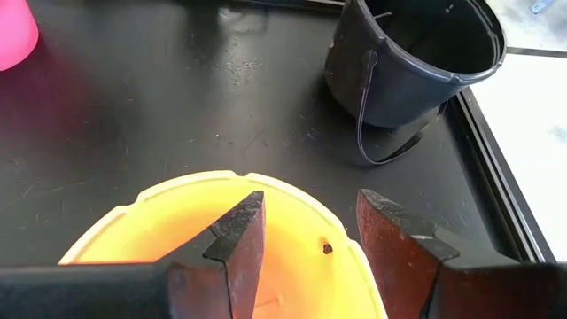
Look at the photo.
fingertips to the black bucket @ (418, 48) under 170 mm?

no

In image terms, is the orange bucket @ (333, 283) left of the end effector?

no

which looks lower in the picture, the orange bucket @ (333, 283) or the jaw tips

the orange bucket @ (333, 283)

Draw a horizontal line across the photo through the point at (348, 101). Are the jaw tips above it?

no

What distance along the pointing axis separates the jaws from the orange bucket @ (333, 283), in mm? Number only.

54

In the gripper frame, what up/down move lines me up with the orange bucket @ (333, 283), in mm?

down: 91

